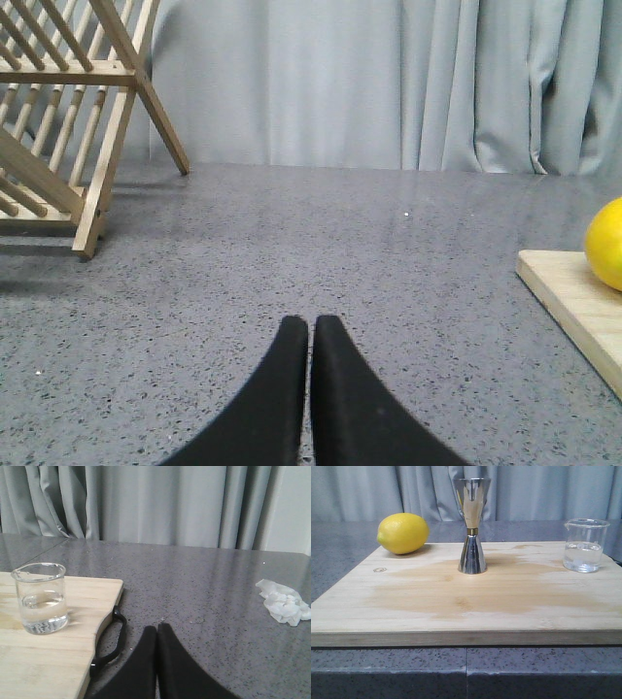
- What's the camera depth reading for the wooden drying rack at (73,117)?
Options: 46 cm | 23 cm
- 46 cm
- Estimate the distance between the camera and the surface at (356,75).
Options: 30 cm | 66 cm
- 66 cm
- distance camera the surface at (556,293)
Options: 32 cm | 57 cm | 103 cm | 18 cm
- 32 cm
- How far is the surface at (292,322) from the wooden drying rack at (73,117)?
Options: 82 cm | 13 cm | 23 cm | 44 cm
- 44 cm
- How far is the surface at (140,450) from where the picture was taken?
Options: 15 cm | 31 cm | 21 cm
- 21 cm
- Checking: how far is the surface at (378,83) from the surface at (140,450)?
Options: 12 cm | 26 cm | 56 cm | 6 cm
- 56 cm
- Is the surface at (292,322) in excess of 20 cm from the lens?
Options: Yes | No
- No
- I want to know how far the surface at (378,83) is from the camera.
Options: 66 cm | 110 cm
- 66 cm
